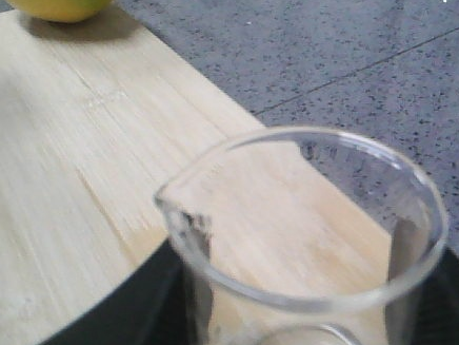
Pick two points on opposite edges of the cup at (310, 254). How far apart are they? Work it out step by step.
Real size ≈ 4.4 cm
Opposite edges: (178, 254), (441, 254)
Apparent size = 441 - 178 = 263 px
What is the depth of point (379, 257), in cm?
12.1
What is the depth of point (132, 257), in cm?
15.9
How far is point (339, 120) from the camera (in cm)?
25.4
